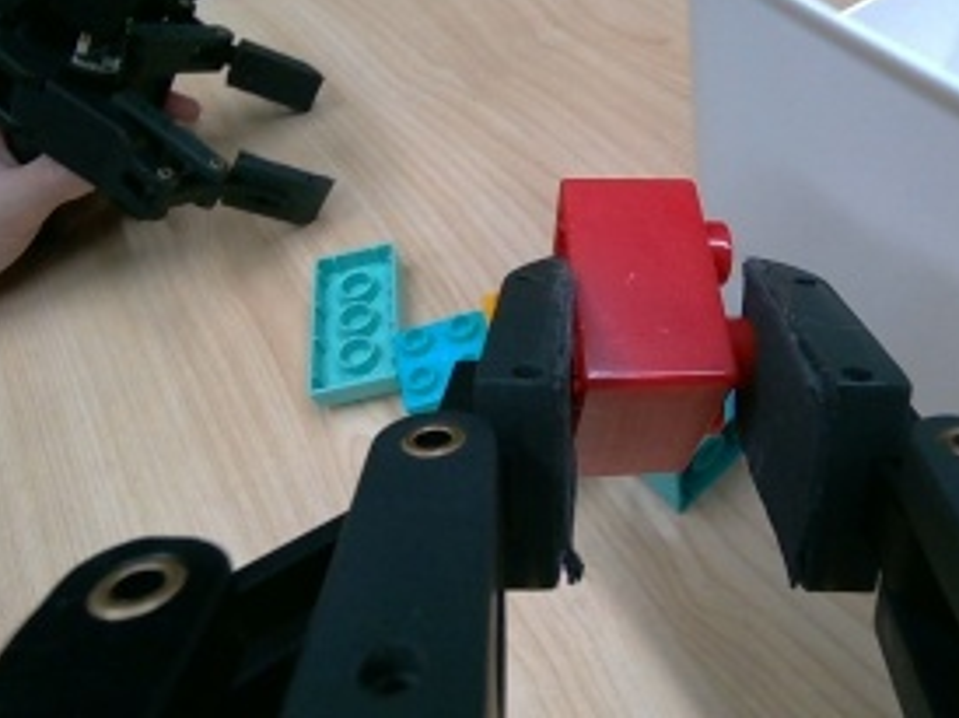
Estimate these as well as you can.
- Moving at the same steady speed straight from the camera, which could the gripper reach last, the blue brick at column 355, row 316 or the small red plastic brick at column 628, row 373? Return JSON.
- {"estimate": "the blue brick"}
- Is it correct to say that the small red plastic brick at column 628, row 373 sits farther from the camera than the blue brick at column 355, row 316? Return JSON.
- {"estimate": "no"}
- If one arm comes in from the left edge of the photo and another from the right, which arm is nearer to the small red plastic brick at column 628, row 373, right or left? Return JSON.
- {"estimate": "right"}
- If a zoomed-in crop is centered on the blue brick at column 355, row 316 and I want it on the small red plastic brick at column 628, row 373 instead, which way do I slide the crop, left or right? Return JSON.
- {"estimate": "right"}
